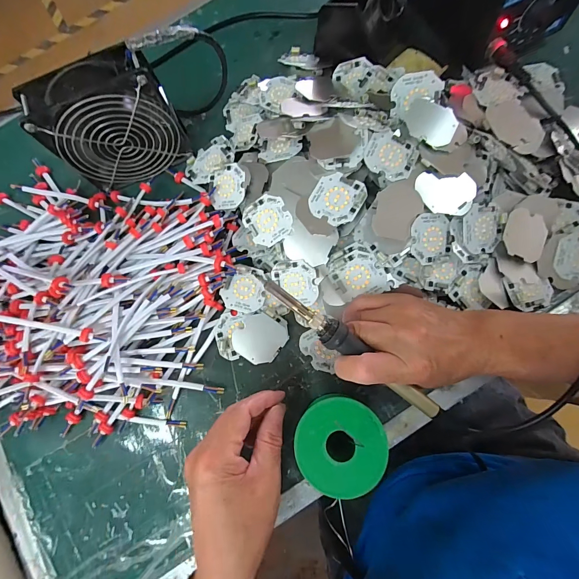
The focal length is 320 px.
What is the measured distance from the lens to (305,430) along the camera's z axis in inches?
9.60

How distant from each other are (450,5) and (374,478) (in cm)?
47.4

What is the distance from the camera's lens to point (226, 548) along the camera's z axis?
0.212 m

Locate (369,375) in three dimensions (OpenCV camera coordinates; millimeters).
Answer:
(56, 60, 226)

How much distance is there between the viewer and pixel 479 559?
0.209 m

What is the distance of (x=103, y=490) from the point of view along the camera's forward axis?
314mm

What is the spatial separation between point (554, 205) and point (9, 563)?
24.48 inches

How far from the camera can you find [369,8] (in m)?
0.324

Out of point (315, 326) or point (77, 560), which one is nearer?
point (315, 326)

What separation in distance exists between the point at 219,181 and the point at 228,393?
0.223 meters

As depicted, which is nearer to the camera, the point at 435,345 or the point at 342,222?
the point at 435,345

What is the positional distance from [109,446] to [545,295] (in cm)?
45.3

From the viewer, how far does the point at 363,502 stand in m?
0.403

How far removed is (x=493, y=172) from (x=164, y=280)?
0.342 metres

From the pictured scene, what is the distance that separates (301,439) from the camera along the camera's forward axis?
24.2 cm

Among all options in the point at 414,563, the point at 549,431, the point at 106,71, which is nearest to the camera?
the point at 414,563

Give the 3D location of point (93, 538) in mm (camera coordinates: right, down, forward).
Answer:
(-185, 236, 303)

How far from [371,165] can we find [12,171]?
438mm

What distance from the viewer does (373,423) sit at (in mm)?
239

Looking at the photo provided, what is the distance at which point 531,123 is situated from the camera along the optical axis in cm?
31.3

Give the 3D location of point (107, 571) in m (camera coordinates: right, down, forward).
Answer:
(-0.169, 0.262, 0.297)

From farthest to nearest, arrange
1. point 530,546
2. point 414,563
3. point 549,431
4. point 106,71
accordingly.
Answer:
point 549,431 → point 106,71 → point 414,563 → point 530,546

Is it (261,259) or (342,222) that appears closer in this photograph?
(342,222)
